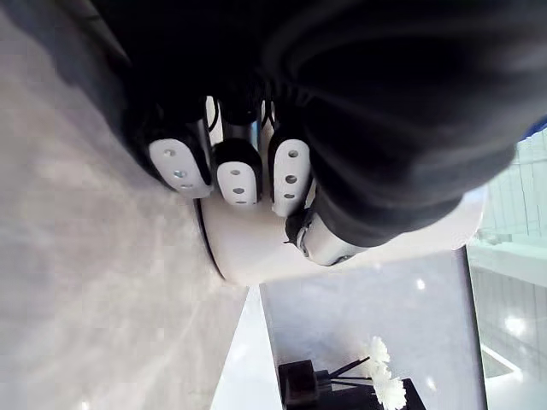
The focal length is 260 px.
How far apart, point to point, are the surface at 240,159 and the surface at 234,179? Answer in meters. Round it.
0.01 meters or so.
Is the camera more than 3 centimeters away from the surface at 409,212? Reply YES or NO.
YES.
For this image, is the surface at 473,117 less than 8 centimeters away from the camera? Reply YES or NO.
YES.
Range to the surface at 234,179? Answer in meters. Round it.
Depth: 0.11 meters.
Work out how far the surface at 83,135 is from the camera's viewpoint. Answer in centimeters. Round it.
It's about 7 centimeters away.
